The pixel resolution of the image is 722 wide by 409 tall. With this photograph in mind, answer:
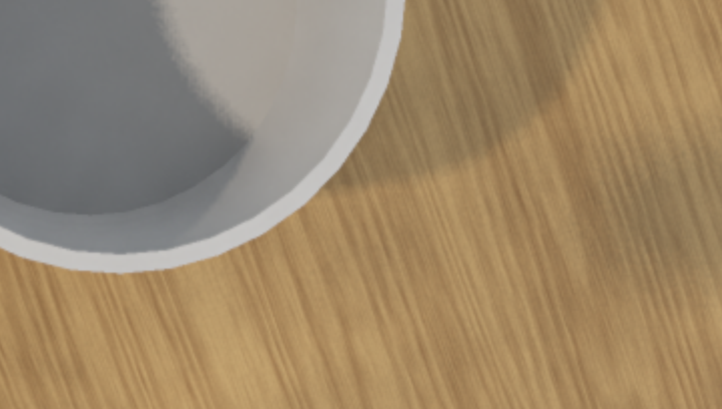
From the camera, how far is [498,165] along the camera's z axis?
1.079 feet

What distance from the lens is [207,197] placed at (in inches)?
11.22

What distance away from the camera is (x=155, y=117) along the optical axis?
0.31m

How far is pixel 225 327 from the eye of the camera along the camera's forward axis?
317mm

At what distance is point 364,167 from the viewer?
0.32 metres

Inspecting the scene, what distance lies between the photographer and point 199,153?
0.31m

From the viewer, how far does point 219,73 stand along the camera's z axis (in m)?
0.31
